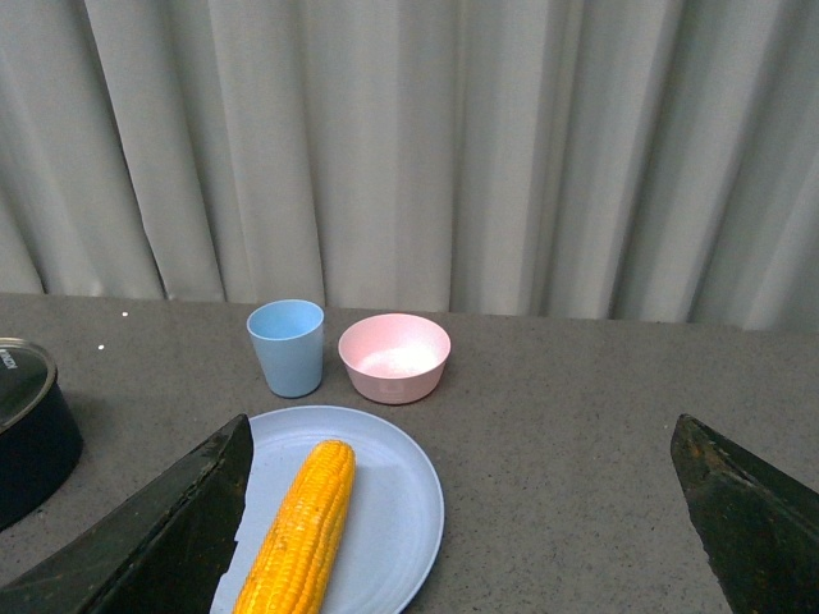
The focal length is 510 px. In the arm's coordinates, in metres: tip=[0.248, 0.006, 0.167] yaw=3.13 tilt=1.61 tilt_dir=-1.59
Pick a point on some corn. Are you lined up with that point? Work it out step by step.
Corn: at (288, 576)
Spot straight below the gripper: below the image
Gap right in the image ≈ -0.087 m
Gap up in the image ≈ 0.123 m
Image right, in the arm's axes = (cos(yaw), sin(yaw)) = (cos(3.13), sin(3.13)) = (-1.000, 0.012)
Image up, in the arm's axes = (-sin(yaw), cos(yaw)) = (-0.012, -1.000)
Move = gap right × image right + gap up × image up = -0.087 × (-1.000, 0.012) + 0.123 × (-0.012, -1.000) = (0.086, -0.124) m
Target = tip + move = (0.248, 0.006) + (0.086, -0.124) = (0.334, -0.118) m
Length of the move = √(0.086² + (-0.124)²) = 0.151 m
Lined up (within 0.02 m)? 0.151 ≥ 0.02, so no
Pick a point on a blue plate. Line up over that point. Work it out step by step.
Blue plate: at (390, 543)
Spot straight below the gripper: below the image
Gap right in the image ≈ -0.028 m
Gap up in the image ≈ 0.181 m
Image right, in the arm's axes = (cos(yaw), sin(yaw)) = (cos(3.13), sin(3.13)) = (-1.000, 0.012)
Image up, in the arm's axes = (-sin(yaw), cos(yaw)) = (-0.012, -1.000)
Move = gap right × image right + gap up × image up = -0.028 × (-1.000, 0.012) + 0.181 × (-0.012, -1.000) = (0.026, -0.181) m
Target = tip + move = (0.248, 0.006) + (0.026, -0.181) = (0.274, -0.175) m
Length of the move = √(0.026² + (-0.181)²) = 0.183 m
Lined up before the move (within 0.02 m)? 0.183 ≥ 0.02, so no
